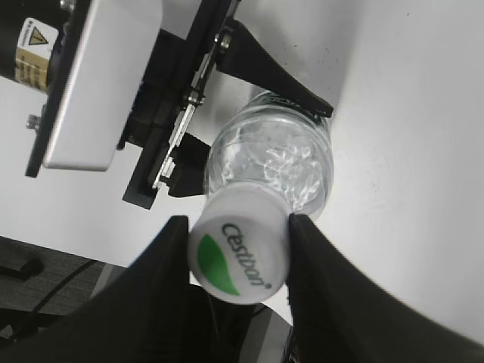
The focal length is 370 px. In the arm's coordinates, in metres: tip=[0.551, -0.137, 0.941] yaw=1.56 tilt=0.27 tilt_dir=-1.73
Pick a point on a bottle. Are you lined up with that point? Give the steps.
Bottle: at (269, 168)
Going straight down, the gripper lands at: (240, 245)
Error right in the picture ~ 0.004 m
Error up in the picture ~ 0.014 m
Picture right, in the arm's axes = (cos(yaw), sin(yaw)) = (cos(1.56), sin(1.56)) = (0.011, 1.000)
Picture up, in the arm's axes = (-sin(yaw), cos(yaw)) = (-1.000, 0.011)
Move = error right * picture right + error up * picture up = 0.004 * (0.011, 1.000) + 0.014 * (-1.000, 0.011) = (-0.014, 0.004) m
Target = tip + move = (0.551, -0.137) + (-0.014, 0.004) = (0.537, -0.133) m
Length of the move = sqrt((-0.014)**2 + 0.004**2) = 0.015 m
Lined up (within 0.02 m)? 0.015 < 0.02, so yes
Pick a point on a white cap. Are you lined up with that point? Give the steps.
White cap: at (239, 240)
Going straight down, the gripper lands at: (240, 245)
Error right in the picture ~ 0.004 m
Error up in the picture ~ 0.012 m
Picture right, in the arm's axes = (cos(yaw), sin(yaw)) = (cos(1.56), sin(1.56)) = (0.011, 1.000)
Picture up, in the arm's axes = (-sin(yaw), cos(yaw)) = (-1.000, 0.011)
Move = error right * picture right + error up * picture up = 0.004 * (0.011, 1.000) + 0.012 * (-1.000, 0.011) = (-0.012, 0.004) m
Target = tip + move = (0.551, -0.137) + (-0.012, 0.004) = (0.539, -0.133) m
Length of the move = sqrt((-0.012)**2 + 0.004**2) = 0.013 m
Lined up (within 0.02 m)? 0.013 < 0.02, so yes
